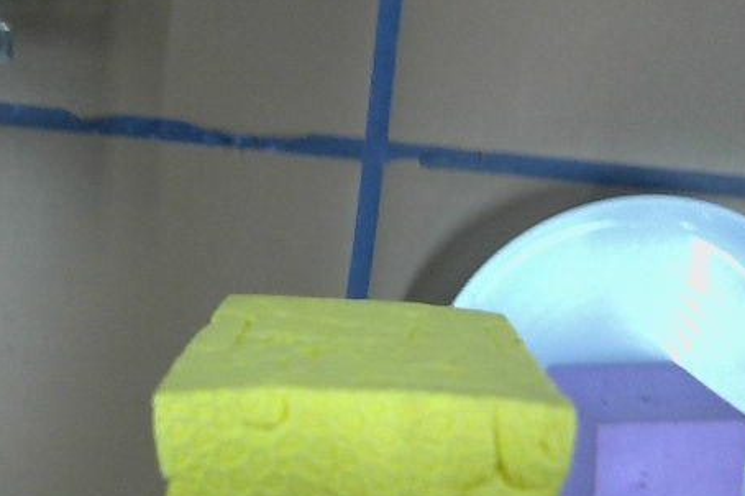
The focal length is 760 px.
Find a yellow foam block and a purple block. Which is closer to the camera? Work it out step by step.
Yellow foam block: pixel (363, 454), depth ≈ 11.2 cm
Purple block: pixel (655, 482), depth ≈ 29.0 cm
Depths: 11.2 < 29.0
Closer: yellow foam block
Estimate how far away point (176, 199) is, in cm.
33.8
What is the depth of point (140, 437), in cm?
35.9
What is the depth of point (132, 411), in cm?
35.7
